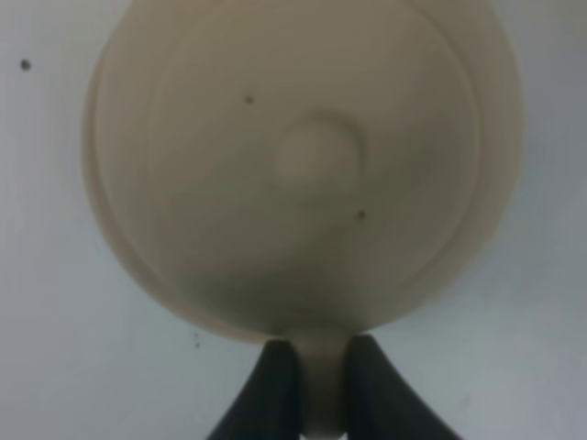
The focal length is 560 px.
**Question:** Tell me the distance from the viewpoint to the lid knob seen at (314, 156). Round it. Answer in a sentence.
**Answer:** In camera coordinates, the lid knob seen at (314, 156) has a depth of 15 cm.

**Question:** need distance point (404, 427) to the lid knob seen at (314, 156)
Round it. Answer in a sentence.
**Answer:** distance from point (404, 427) to the lid knob seen at (314, 156) is roughly 9 cm

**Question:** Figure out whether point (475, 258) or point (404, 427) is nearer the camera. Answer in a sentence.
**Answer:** For point (404, 427) versus point (475, 258), closer to the camera is point (404, 427).

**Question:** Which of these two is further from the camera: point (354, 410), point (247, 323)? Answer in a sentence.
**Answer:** Ranking point (354, 410) and point (247, 323) by depth, the farther comes out as point (247, 323).

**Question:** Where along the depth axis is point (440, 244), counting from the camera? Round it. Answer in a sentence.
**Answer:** From where the picture was taken, point (440, 244) is about 16 cm away.

